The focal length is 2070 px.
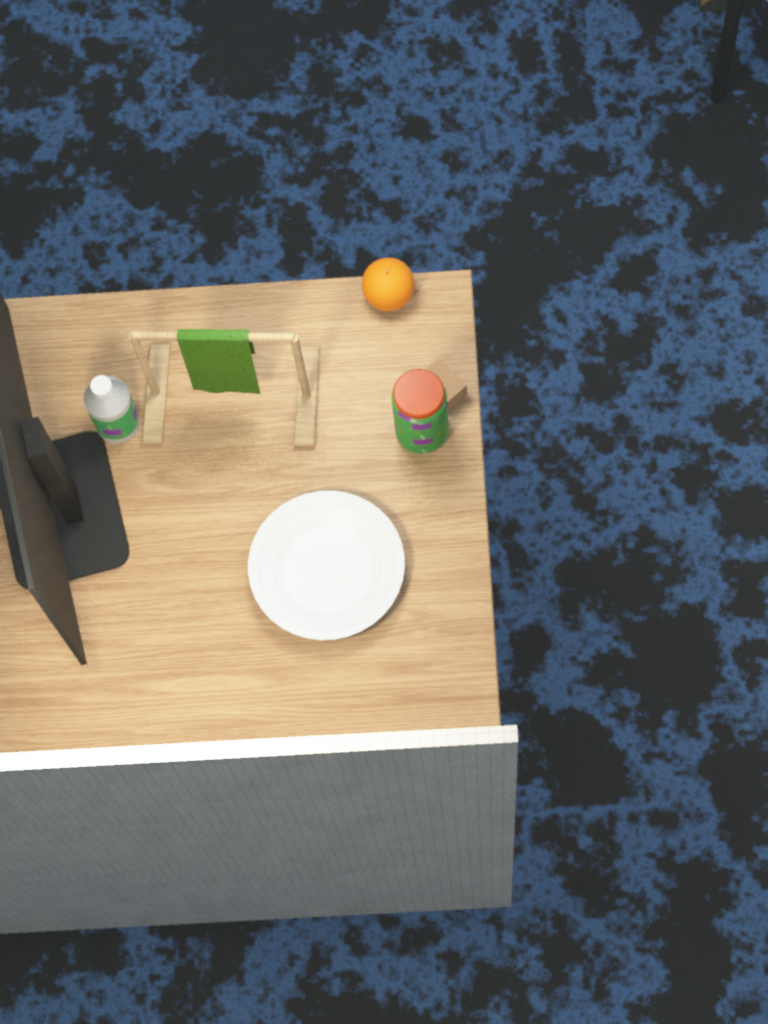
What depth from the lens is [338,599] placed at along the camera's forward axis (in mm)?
2969

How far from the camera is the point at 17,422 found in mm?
2767

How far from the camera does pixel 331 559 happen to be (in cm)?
299.0

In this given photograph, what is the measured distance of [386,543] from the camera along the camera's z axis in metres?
2.98

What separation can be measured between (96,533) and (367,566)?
0.40 metres

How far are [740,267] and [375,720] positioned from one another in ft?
4.65

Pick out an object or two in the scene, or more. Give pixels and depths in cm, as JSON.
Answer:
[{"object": "plate", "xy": [326, 565], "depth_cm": 298.8}, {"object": "jar", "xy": [420, 411], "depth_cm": 291.0}]

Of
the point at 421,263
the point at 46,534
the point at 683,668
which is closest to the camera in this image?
the point at 46,534

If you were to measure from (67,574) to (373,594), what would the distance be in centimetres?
44.6

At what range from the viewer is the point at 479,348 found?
12.687ft

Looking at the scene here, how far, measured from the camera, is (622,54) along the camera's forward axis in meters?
4.07

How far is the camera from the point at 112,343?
3.13 m

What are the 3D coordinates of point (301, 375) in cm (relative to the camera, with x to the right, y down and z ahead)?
(-11.9, -19.7, 298.9)

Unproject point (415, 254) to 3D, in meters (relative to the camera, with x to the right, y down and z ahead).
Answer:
(0.060, -0.491, 3.940)

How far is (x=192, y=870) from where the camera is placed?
3.06 m

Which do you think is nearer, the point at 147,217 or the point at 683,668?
the point at 683,668

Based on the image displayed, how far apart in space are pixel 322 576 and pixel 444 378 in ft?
1.14

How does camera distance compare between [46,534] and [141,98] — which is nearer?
[46,534]
